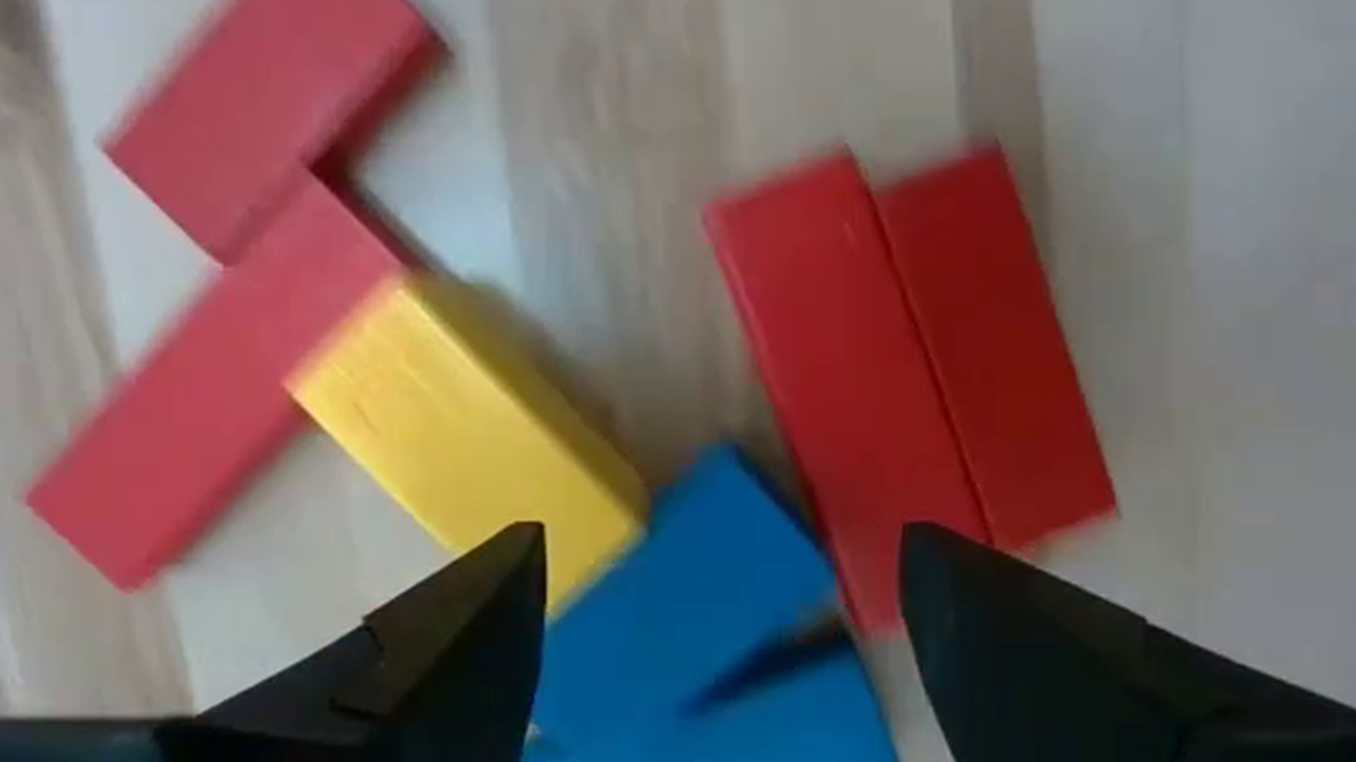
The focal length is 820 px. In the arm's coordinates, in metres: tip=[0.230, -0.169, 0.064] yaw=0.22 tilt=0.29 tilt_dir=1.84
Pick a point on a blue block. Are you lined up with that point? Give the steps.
Blue block: pixel (720, 585)
Spot straight below the gripper: (702, 517)
Error right in the picture ≈ 0.003 m
Error up in the picture ≈ -0.013 m
Picture right, in the arm's axes = (cos(yaw), sin(yaw)) = (cos(0.22), sin(0.22)) = (0.976, 0.218)
Picture up, in the arm's axes = (-sin(yaw), cos(yaw)) = (-0.218, 0.976)
Move = error right · picture right + error up · picture up = 0.003 · (0.976, 0.218) + (-0.013) · (-0.218, 0.976) = (0.006, -0.012) m
Target = tip + move = (0.230, -0.169) + (0.006, -0.012) = (0.236, -0.181) m
Length of the move = √(0.006² + (-0.012)²) = 0.013 m
Lined up (within 0.02 m)? 0.013 < 0.02, so yes
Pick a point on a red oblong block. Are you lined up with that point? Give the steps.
Red oblong block: pixel (201, 414)
Spot straight below the gripper: (702, 517)
Error right in the picture ≈ -0.095 m
Error up in the picture ≈ 0.018 m
Picture right, in the arm's axes = (cos(yaw), sin(yaw)) = (cos(0.22), sin(0.22)) = (0.976, 0.218)
Picture up, in the arm's axes = (-sin(yaw), cos(yaw)) = (-0.218, 0.976)
Move = error right · picture right + error up · picture up = -0.095 · (0.976, 0.218) + 0.018 · (-0.218, 0.976) = (-0.097, -0.003) m
Target = tip + move = (0.230, -0.169) + (-0.097, -0.003) = (0.133, -0.172) m
Length of the move = √((-0.097)² + (-0.003)²) = 0.097 m
Lined up (within 0.02 m)? 0.097 ≥ 0.02, so no
